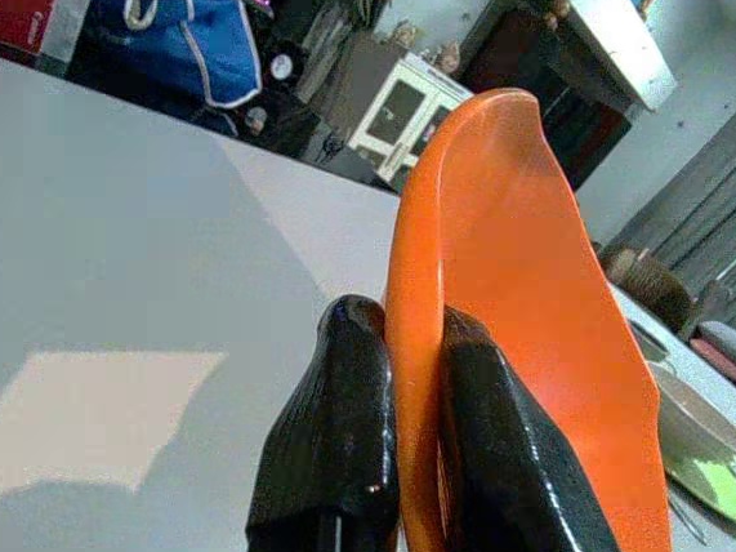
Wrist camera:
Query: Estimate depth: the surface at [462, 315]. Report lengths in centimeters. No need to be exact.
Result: Approx. 9 centimeters.
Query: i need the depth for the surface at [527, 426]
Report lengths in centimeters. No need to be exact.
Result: Approx. 6 centimeters.
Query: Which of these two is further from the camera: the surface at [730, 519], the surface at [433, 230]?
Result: The surface at [730, 519].
